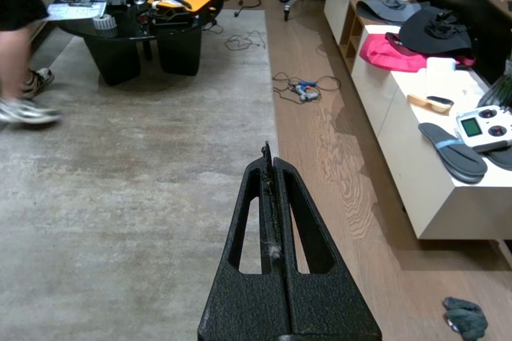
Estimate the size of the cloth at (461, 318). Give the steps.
Actual size ≈ 11.7 cm
Endpoints: (452, 329), (476, 304)
Apparent size = sqrt((476 - 452)^2 + (329 - 304)^2) = 35 px
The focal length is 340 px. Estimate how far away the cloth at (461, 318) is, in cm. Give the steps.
Distance from the camera = focal length * actual size / apparent size = 340 * 11.7 / 35 = 113.7 cm
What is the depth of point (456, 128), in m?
1.179
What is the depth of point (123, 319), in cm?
113.9
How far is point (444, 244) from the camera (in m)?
1.363
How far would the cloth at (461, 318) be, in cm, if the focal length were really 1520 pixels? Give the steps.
Distance from the camera = focal length * actual size / apparent size = 1520 * 11.7 / 35 = 508.1 cm
